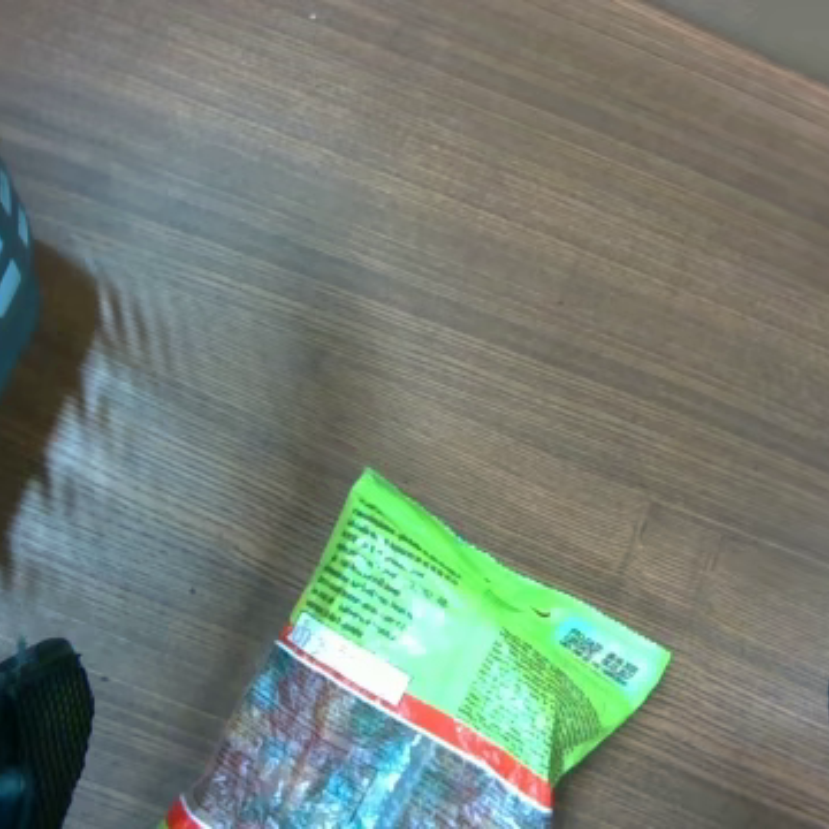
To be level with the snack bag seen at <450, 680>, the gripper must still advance 0.130 m.
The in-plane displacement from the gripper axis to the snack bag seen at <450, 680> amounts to 0.004 m left and 0.132 m down.
